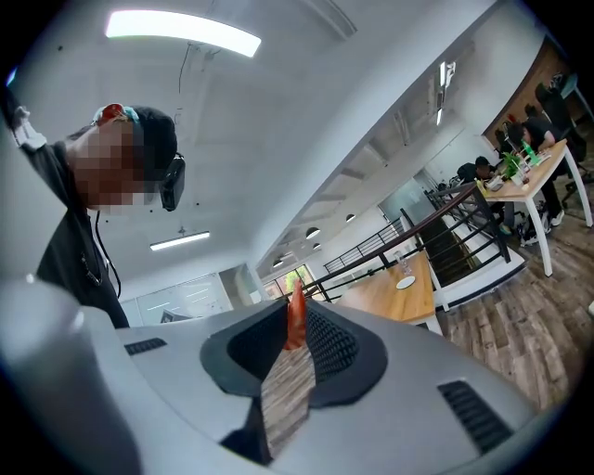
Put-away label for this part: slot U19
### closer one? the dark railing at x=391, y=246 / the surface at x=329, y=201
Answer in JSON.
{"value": "dark railing at x=391, y=246"}

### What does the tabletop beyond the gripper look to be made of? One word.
Wood

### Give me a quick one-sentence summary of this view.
A tilted fisheye view from a gripper in a bright office, with a person in a dark cap leaning in on the left, and railings, wooden tables and more people in the background.

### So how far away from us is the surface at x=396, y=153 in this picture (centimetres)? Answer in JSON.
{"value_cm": 515}

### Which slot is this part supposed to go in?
It goes in slot U19.

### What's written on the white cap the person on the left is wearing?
The cap is dark, not white.

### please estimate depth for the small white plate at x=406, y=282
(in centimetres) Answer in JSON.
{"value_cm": 84}

